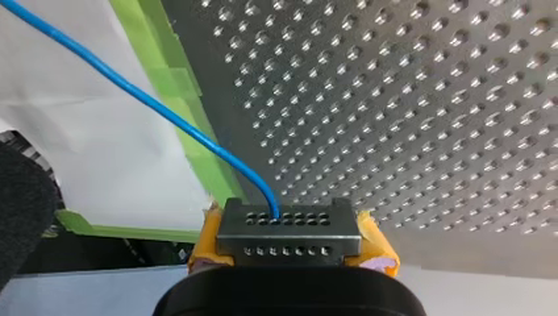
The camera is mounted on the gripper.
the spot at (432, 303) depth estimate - 441 millimeters
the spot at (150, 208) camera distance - 481 millimeters
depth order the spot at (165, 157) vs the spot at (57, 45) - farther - the spot at (165, 157)
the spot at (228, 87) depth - 307 millimeters
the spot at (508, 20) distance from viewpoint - 215 millimeters
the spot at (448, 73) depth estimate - 246 millimeters
